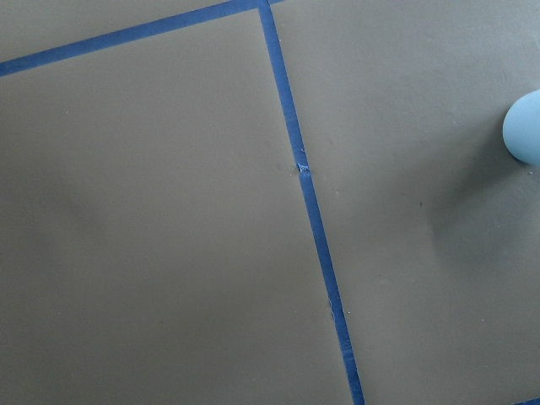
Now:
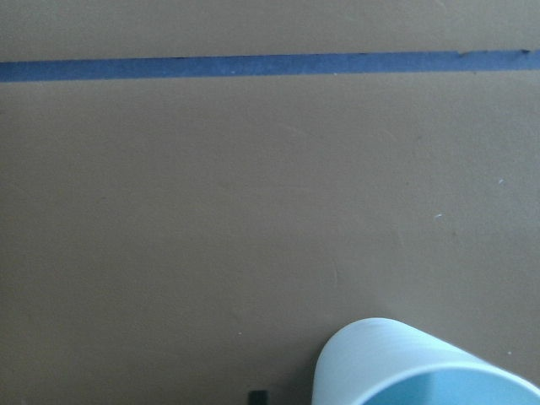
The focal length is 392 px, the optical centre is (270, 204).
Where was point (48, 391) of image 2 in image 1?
[350, 182]
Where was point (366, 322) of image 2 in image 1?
[529, 95]
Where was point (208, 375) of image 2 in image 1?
[440, 151]
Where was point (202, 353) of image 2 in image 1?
[434, 139]
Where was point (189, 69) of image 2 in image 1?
out of view
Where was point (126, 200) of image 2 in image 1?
[373, 59]
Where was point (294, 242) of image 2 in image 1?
[476, 61]
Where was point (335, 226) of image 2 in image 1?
[499, 45]
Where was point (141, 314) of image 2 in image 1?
[395, 125]
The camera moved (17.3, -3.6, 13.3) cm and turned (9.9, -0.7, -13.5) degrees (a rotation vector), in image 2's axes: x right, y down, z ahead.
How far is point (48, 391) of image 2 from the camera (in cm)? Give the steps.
Match in image 1: (350, 182)
Lens distortion: small
Corrected for the turn = (350, 182) rotated by (-9.9, 0.7, 13.5) degrees = (351, 270)
Disparity in x = 351 − 48 = 303 px
Pixels from centre = 351 − 270 = 81 px
Depth = (focal length × move right − pixels from centre × move ahead) ÷ disparity = (392 × 17.3 − 81 × 13.3) ÷ 303 = (6781.6 − 1077.3) ÷ 303 = 5704.3 ÷ 303 = 18.8 cm
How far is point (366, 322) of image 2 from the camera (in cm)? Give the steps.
Match in image 1: (529, 95)
Lens distortion: small
Corrected for the turn = (529, 95) rotated by (-9.9, 0.7, 13.5) degrees = (541, 227)
Disparity in x = 541 − 366 = 175 px
Pixels from centre = 541 − 270 = 271 px
Depth = (focal length × move right − pixels from centre × move ahead) ÷ disparity = (392 × 17.3 − 271 × 13.3) ÷ 175 = (6781.6 − 3604.3) ÷ 175 = 3177.3 ÷ 175 = 18.2 cm
